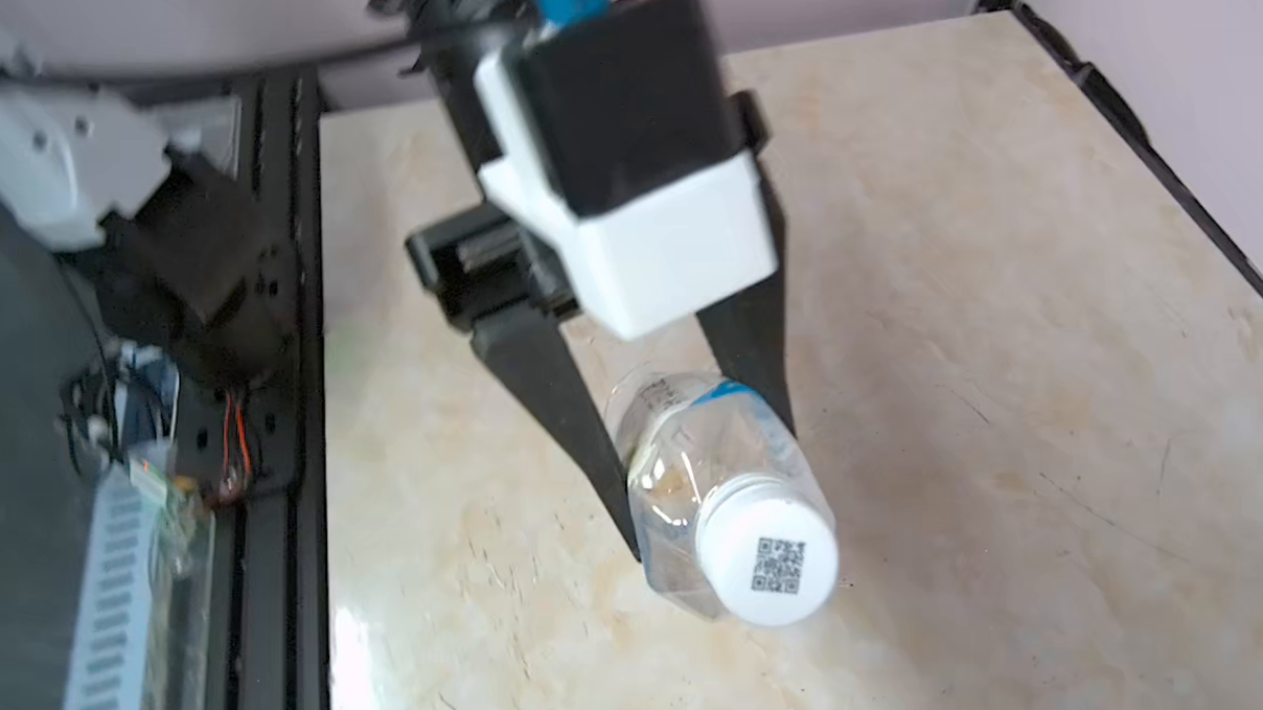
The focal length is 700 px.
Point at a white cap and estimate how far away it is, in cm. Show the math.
Position in the image: (766, 549)
Opposite edges: (718, 597), (810, 505)
Size in pixels = √((810 − 718)² + (597 − 505)²) = 130 px
True size ≈ 2.8 cm
Depth = focal length × true size ÷ size in pixels = 700 × 2.8 ÷ 130 = 15.1 cm
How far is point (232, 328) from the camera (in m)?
0.421
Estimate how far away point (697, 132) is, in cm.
11.0
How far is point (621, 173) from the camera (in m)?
0.109
